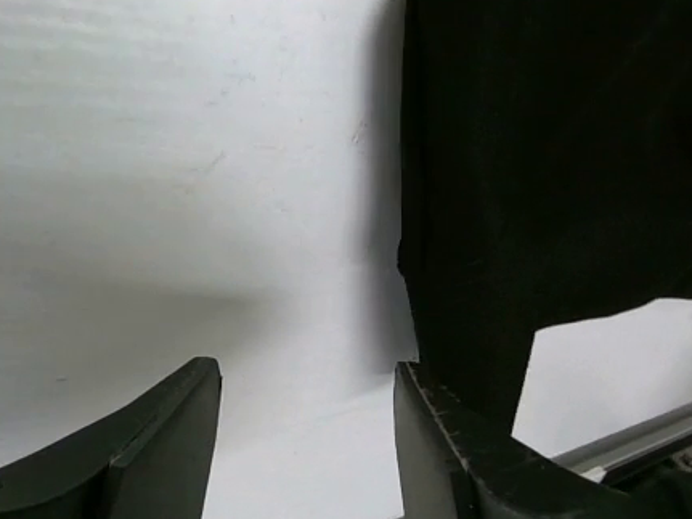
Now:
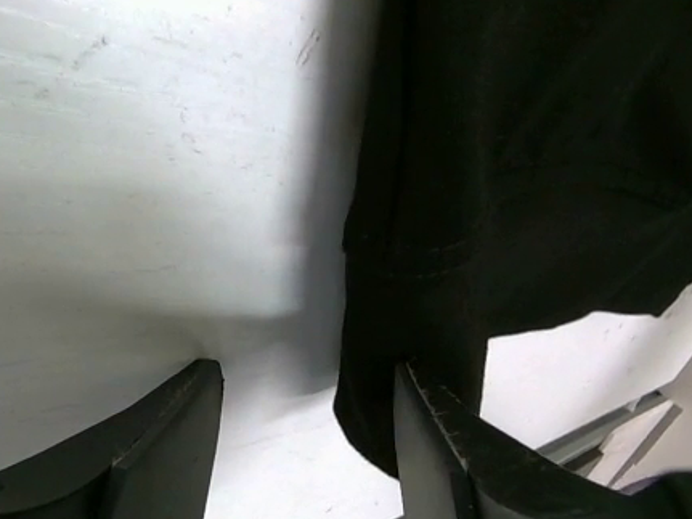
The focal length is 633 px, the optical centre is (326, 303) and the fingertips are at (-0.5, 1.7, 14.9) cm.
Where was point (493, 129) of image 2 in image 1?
[516, 163]
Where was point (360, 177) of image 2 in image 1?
[403, 217]
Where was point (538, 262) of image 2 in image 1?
[587, 260]
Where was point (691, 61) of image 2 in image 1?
out of view
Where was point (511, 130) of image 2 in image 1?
[537, 162]
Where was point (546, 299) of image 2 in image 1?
[603, 291]
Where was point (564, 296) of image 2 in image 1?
[621, 287]
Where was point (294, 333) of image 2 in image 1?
[366, 324]
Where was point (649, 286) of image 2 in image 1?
out of view
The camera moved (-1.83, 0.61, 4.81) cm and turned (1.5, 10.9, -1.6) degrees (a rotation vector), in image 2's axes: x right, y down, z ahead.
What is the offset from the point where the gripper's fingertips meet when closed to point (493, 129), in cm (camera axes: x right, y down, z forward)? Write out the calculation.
In image 1: (516, 163)
Lens distortion: small
Without the rotation = (516, 163) rotated by (-1.5, -10.9, 1.6) degrees = (393, 189)
Parallax in x = 393 - 493 = -100 px
Pixels from centre = 393 - 326 = 67 px
Depth = (focal length * move right - pixels from centre * move ahead) / parallax = (633 * (-1.83) - 67 * 4.81) / (-100) = (-1158.39 - 322.27) / (-100) = -1480.66 / (-100) = 14.8 cm
Right of the camera = (x - centre x) * depth / focal length = (493 - 326) * 14.8 / 633 = 3.9 cm
Down from the camera = (y - centre y) * depth / focal length = (129 - 303) * 14.8 / 633 = -4.1 cm
From the fingertips = (right, down, depth) - fingertips = (3.9, -4.1, 14.8) - (-0.5, 1.7, 14.9) = (4.4, -5.8, -0.1) cm
If I closed now, would that point be between the fingertips? no
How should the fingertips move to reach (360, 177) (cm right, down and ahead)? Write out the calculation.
In image 1: (403, 217)
Lens distortion: small
Without the rotation = (403, 217) rotated by (-1.5, -10.9, 1.6) degrees = (284, 235)
Parallax in x = 284 - 360 = -76 px
Pixels from centre = 284 - 326 = -42 px
Depth = (focal length * move right - pixels from centre * move ahead) / parallax = (633 * (-1.83) - (-42) * 4.81) / (-76) = (-1158.39 - (-202.02)) / (-76) = -956.37 / (-76) = 12.6 cm
Right of the camera = (x - centre x) * depth / focal length = (360 - 326) * 12.6 / 633 = 0.7 cm
Down from the camera = (y - centre y) * depth / focal length = (177 - 303) * 12.6 / 633 = -2.5 cm
From the fingertips = (right, down, depth) - fingertips = (0.7, -2.5, 12.6) - (-0.5, 1.7, 14.9) = (1.2, -4.2, -2.3) cm
If I closed now, would that point be between the fingertips? no
